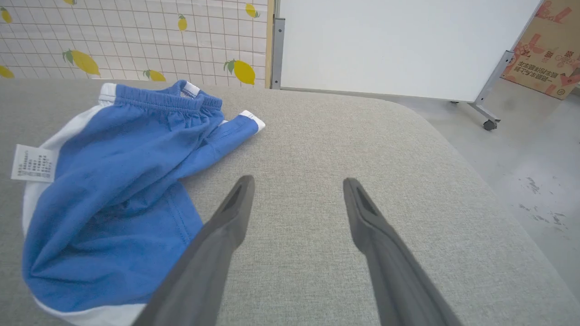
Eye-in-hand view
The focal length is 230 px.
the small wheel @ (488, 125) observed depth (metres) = 1.112
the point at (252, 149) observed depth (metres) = 0.273
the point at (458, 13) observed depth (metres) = 0.908
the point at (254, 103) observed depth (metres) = 0.367
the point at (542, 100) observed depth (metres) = 1.553
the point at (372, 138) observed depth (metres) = 0.334
